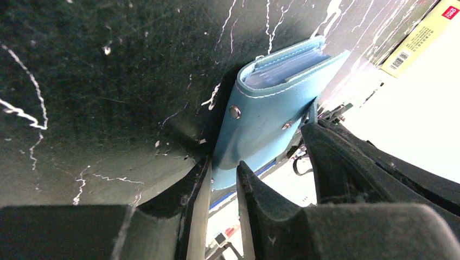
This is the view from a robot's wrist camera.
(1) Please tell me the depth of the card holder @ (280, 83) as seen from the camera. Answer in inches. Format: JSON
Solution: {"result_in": 4.1}
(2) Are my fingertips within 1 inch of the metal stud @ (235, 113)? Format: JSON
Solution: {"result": false}
